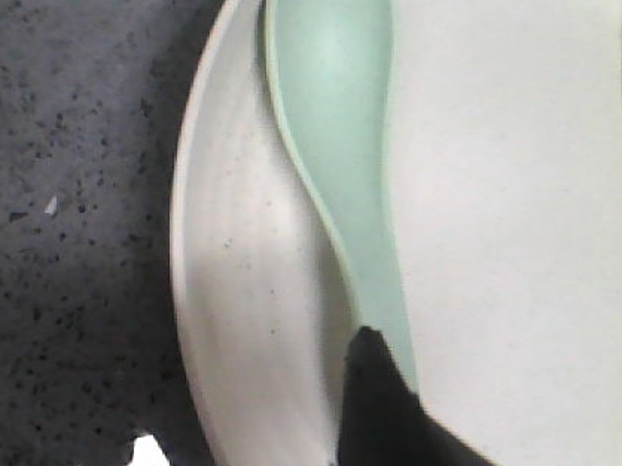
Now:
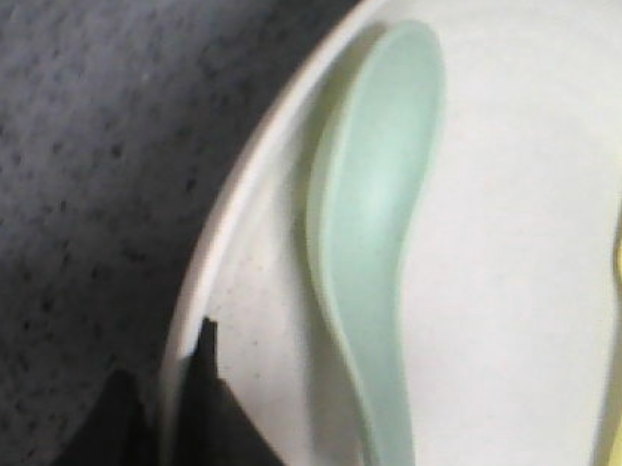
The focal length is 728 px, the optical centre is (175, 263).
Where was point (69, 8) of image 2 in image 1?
out of view
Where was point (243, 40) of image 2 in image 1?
out of view
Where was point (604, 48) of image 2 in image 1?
out of view
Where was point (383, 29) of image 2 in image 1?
out of view
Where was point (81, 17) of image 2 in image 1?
out of view
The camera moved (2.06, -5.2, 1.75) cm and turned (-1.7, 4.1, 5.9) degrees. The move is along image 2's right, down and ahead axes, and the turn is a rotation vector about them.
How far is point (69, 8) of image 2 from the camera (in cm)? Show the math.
Same point in image 1: out of view, so can't triangulate
Depth: about 17.5 cm
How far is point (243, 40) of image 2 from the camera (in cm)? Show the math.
Same point in image 1: out of view, so can't triangulate
Depth: about 19.1 cm
